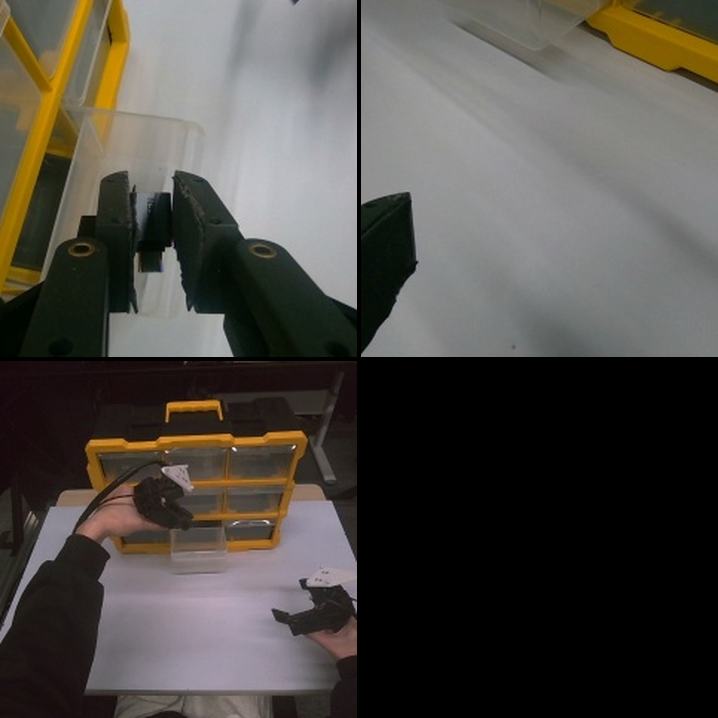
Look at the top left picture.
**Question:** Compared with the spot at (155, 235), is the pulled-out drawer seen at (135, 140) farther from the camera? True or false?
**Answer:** true

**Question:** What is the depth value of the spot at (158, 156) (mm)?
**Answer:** 229 mm

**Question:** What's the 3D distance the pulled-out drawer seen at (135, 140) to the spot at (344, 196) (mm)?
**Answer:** 193 mm

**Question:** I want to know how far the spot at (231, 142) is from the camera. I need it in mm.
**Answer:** 320 mm

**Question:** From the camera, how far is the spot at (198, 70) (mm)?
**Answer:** 345 mm

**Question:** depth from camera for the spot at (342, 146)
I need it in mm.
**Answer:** 321 mm

